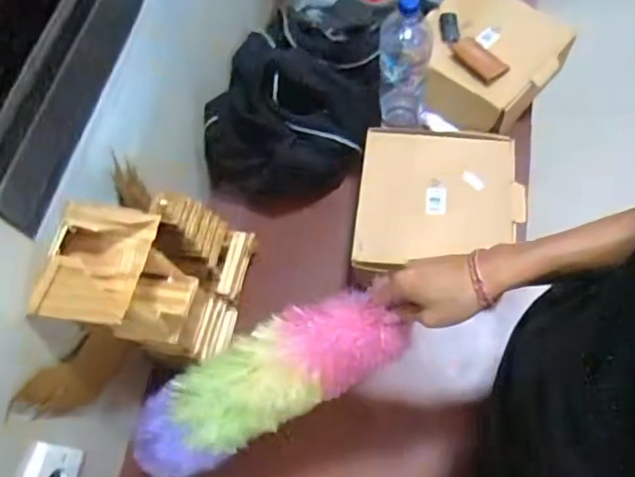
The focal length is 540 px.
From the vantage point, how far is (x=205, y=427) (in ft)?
2.167

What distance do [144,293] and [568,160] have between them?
1.763 metres

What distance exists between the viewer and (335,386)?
632mm

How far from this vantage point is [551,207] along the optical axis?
205.1 centimetres

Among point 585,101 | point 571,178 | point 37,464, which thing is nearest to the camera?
point 37,464

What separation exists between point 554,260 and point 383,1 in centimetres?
72.3

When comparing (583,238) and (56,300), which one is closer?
(583,238)

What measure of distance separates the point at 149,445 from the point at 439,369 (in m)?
0.439

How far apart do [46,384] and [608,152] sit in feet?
6.483

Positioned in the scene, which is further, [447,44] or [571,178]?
[571,178]

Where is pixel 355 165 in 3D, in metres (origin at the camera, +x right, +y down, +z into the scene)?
(0.073, -0.137, 1.013)

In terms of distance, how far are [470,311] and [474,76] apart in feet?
2.013

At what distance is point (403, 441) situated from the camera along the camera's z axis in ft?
2.727

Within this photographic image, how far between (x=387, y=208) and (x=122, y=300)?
55.1 centimetres

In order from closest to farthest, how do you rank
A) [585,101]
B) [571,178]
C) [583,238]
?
1. [583,238]
2. [585,101]
3. [571,178]

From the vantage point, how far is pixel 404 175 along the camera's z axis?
0.989 m

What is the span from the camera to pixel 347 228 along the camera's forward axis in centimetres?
110.7

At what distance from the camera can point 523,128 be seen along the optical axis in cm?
104.0

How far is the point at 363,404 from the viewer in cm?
86.4

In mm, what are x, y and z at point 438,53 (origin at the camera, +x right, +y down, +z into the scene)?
(225, -344, 988)

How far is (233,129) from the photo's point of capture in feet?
3.110

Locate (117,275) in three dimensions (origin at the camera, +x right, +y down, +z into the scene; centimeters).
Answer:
(-21.7, 4.1, 63.0)
